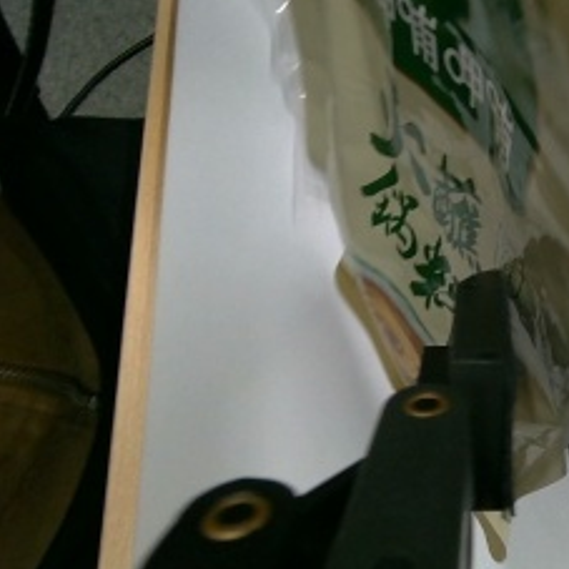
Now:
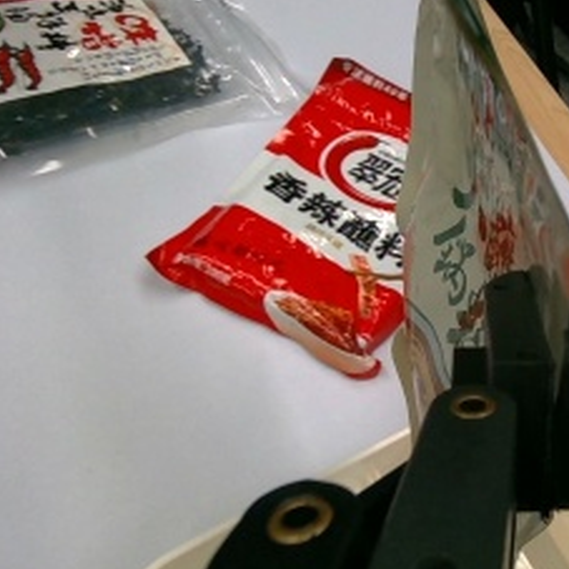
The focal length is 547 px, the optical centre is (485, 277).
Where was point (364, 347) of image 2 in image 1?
out of view
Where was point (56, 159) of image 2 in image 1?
hidden
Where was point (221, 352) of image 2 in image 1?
out of view
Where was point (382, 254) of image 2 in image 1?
out of view
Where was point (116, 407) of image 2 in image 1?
out of view
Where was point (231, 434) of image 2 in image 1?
out of view
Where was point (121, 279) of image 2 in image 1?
out of view
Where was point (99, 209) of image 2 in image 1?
hidden
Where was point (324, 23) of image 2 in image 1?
out of view
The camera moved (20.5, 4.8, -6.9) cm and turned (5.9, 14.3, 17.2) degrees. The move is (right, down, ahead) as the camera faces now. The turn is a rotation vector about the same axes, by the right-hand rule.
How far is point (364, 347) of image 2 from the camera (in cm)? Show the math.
Match in image 1: out of view, so can't triangulate
Depth ≈ 31.8 cm
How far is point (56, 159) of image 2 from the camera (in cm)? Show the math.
Match in image 1: hidden, so can't triangulate
Depth ≈ 33.7 cm
